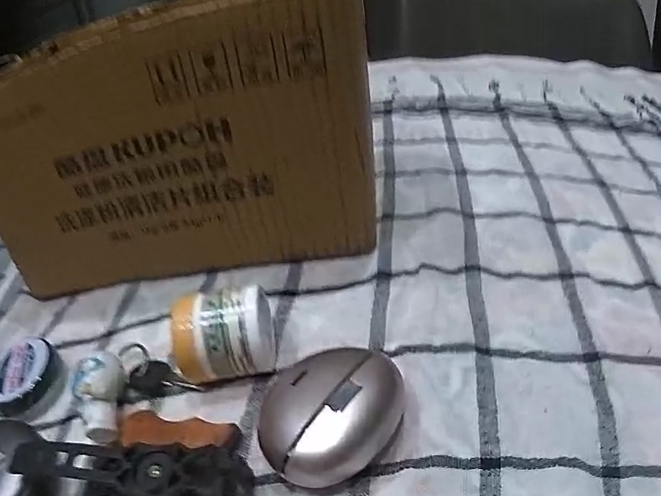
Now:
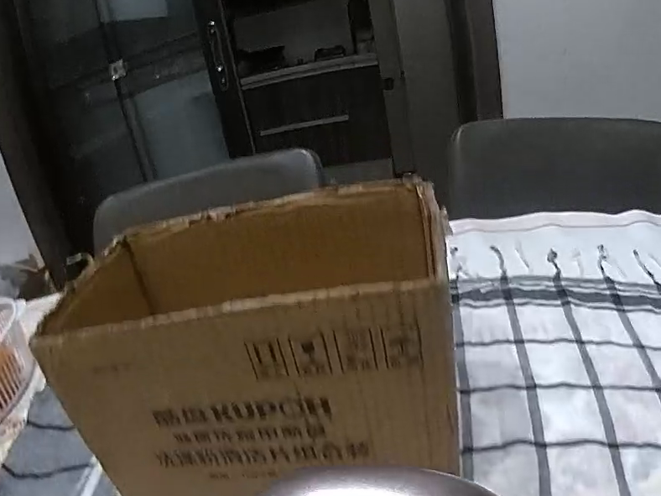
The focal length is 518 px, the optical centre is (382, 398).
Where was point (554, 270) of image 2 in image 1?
[494, 95]
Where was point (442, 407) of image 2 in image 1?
[351, 132]
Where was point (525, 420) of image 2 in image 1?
[452, 196]
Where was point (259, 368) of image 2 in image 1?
[160, 90]
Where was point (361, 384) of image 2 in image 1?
[262, 98]
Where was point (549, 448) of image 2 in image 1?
[478, 219]
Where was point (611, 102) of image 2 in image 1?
out of view
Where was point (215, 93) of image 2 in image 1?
out of view
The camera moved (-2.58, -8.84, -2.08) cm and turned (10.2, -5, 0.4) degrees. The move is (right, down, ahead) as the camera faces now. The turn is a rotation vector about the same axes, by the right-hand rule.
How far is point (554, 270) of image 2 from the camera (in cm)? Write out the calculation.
In image 1: (494, 95)
Lens distortion: too large to triangulate
Depth ≈ 50.0 cm
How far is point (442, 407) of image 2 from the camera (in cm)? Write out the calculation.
In image 1: (351, 132)
Lens distortion: too large to triangulate
Depth ≈ 25.3 cm
